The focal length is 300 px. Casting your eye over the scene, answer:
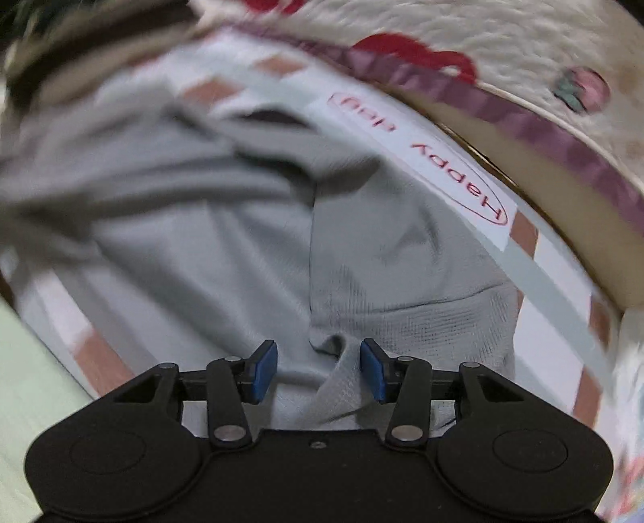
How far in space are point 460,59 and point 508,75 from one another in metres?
0.065

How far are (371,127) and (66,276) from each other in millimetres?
287

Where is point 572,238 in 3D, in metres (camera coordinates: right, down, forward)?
(0.352, -0.065, 0.298)

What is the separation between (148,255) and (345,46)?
0.418 metres

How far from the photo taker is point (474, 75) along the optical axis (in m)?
0.272

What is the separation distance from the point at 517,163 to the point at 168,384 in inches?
17.61

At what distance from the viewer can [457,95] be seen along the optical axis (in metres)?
0.311

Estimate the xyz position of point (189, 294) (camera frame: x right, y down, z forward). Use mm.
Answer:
(-65, 5, 145)

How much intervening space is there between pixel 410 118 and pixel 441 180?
0.325 feet

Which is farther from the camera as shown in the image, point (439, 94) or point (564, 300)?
point (439, 94)

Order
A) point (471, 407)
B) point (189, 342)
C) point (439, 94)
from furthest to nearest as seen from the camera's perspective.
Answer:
point (439, 94) → point (189, 342) → point (471, 407)

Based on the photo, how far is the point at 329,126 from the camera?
0.254 meters

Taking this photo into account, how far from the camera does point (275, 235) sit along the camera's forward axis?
0.164 meters

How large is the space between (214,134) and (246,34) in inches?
12.85

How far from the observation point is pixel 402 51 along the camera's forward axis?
306 millimetres

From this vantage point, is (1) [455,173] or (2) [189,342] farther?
(1) [455,173]

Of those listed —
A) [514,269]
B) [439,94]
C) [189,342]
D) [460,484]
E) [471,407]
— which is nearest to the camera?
[460,484]

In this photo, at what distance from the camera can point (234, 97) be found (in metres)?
0.254

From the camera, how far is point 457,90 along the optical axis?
0.305m

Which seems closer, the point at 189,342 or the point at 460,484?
the point at 460,484

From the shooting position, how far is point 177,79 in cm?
26.0

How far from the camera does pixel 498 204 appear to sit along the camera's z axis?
262mm

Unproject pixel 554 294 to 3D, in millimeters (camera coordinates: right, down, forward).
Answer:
(242, 9, 235)
